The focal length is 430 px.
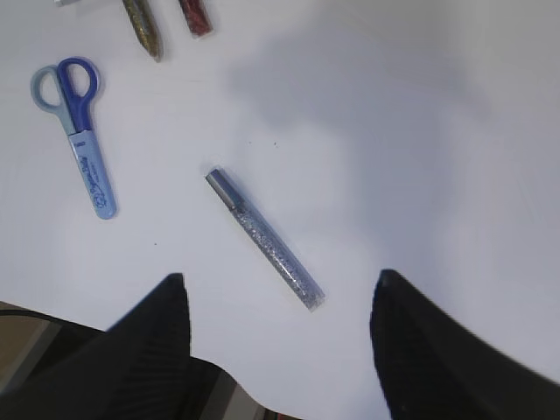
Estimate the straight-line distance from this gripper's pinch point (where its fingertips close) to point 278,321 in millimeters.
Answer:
227

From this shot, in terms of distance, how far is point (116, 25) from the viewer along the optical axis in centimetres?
32.3

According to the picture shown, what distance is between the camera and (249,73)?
1.047 ft

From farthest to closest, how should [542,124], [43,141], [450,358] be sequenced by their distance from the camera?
[43,141]
[542,124]
[450,358]

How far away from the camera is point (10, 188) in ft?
1.123

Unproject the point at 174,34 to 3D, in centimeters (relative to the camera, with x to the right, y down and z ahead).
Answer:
(-8.0, -11.8, 32.1)

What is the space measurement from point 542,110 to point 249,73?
211 mm

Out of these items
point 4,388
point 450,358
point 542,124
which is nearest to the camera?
point 450,358

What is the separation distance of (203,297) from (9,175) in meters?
0.181

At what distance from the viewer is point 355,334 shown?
1.089 feet

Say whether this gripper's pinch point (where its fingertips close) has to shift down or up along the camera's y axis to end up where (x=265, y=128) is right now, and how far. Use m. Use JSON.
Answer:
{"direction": "up", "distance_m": 0.075}

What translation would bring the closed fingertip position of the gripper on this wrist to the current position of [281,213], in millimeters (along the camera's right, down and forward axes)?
(1, -11, 206)

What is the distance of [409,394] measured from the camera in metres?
0.092

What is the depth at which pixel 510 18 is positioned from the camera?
30.2cm

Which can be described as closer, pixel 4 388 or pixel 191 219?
pixel 191 219

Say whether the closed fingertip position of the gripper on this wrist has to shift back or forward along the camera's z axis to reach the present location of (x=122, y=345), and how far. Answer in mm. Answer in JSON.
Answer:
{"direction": "back", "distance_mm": 40}

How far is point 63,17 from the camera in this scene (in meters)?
0.325

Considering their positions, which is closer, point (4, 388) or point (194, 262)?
point (194, 262)

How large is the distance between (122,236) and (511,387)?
316 mm

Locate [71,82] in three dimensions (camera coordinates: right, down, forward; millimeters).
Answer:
(-160, -85, 329)

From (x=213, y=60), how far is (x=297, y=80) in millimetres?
65

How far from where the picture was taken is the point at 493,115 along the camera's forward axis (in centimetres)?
30.9

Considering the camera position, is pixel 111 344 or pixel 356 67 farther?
pixel 356 67

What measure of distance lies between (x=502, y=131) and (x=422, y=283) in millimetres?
124

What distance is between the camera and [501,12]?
0.991 feet

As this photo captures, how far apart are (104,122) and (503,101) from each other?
29.5cm

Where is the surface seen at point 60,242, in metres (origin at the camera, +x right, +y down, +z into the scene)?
(-0.175, 0.039, 0.343)
